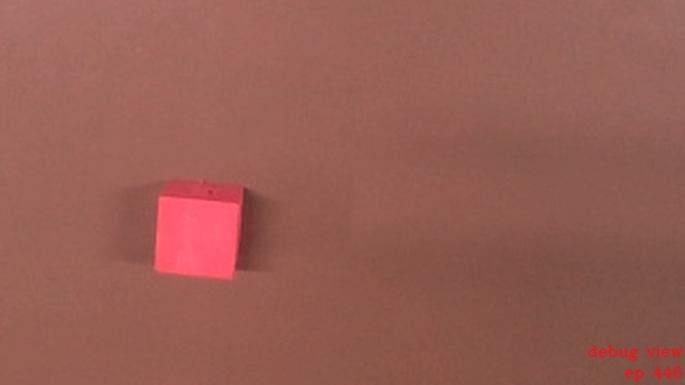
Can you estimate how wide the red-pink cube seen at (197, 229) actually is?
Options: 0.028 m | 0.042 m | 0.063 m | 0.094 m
0.063 m

